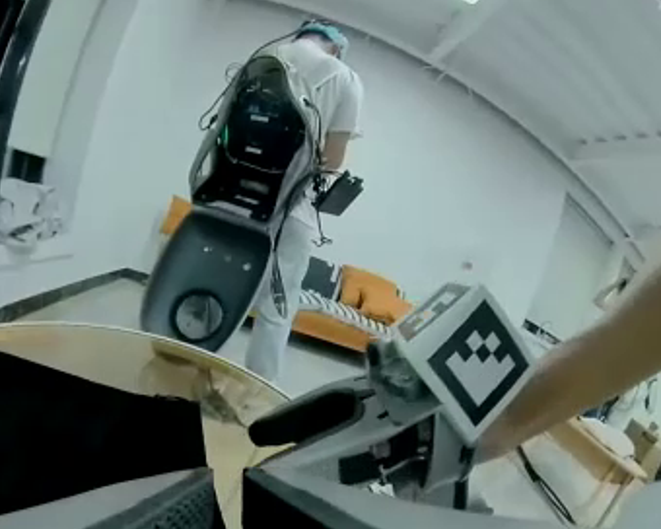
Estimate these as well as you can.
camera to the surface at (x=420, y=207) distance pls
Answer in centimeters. ~288.4 cm
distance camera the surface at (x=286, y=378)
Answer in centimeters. ~160.7 cm
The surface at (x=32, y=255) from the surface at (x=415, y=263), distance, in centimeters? ~292.0 cm
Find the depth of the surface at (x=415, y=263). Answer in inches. ~114.8 in
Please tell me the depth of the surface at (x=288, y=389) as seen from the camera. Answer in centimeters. ~149.8 cm
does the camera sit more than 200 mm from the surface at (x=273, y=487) no
